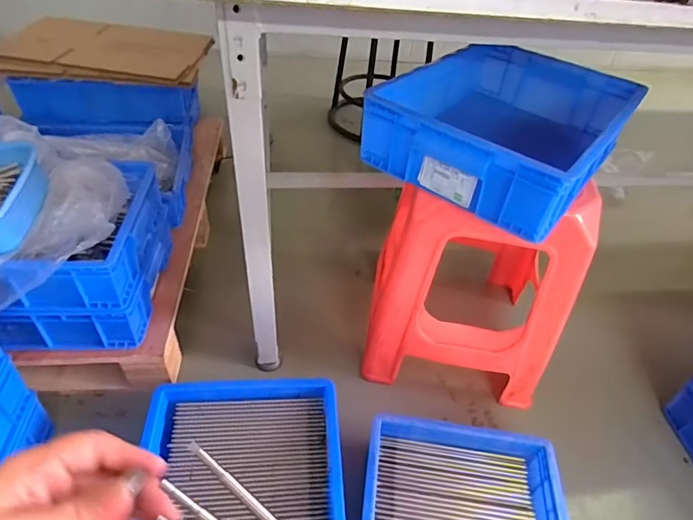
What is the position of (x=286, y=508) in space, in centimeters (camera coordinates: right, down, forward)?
(-9.0, 37.6, 69.6)

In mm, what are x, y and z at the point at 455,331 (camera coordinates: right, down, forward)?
(198, 130, 825)

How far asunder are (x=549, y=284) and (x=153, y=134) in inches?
35.71

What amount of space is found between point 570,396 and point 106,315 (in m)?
0.94

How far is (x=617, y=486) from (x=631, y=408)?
15.8 cm

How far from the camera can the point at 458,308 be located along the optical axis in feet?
4.16

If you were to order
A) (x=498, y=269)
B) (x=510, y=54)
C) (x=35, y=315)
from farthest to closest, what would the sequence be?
(x=498, y=269)
(x=510, y=54)
(x=35, y=315)

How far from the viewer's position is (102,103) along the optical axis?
1.15m

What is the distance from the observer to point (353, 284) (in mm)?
1114

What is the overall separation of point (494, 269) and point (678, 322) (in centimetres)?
62.4

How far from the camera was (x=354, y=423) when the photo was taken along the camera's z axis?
841 millimetres

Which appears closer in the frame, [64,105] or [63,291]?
[63,291]

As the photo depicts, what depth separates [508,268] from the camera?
1.08m

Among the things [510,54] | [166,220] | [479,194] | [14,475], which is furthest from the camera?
[166,220]

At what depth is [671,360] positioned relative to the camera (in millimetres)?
1282

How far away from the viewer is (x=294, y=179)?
1198mm

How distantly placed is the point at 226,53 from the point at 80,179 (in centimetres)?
41.0

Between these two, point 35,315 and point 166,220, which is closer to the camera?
point 35,315

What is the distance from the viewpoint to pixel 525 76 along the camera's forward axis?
2.686ft

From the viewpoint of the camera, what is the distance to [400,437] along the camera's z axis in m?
0.77

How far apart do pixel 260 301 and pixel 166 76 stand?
68.0cm

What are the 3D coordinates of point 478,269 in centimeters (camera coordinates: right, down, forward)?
(34.4, 2.6, 118.2)

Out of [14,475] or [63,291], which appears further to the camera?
[63,291]
